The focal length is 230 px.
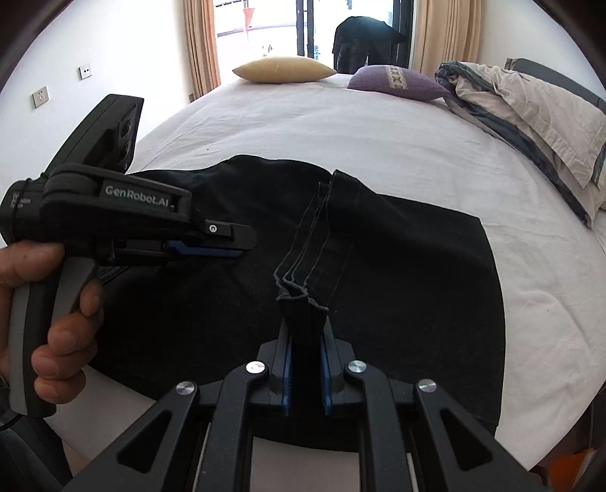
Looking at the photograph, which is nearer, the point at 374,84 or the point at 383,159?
the point at 383,159

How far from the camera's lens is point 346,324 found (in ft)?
0.53

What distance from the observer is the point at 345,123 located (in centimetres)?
46.5

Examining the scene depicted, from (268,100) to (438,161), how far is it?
51.7cm

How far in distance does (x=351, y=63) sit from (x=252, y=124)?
2035 mm

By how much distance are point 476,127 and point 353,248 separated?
960 mm

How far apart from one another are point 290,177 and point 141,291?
0.612ft

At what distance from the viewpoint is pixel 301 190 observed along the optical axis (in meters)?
0.23

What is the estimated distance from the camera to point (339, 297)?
0.569 feet

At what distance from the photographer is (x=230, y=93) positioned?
70.3 centimetres

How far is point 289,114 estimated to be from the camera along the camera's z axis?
49.2 centimetres

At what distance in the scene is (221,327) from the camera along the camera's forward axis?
153mm

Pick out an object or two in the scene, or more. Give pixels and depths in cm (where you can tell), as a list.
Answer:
- yellow pillow [284,70]: 77.6 cm
- purple pillow [394,81]: 72.9 cm
- stacked leg hems [311,242]

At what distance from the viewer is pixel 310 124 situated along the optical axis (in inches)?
17.81

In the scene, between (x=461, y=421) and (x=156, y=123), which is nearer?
(x=461, y=421)

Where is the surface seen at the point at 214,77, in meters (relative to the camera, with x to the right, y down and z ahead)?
(-0.966, -1.973, 1.804)

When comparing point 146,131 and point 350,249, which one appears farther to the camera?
point 146,131

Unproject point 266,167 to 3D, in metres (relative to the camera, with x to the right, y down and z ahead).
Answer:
(-0.044, -0.109, 0.256)
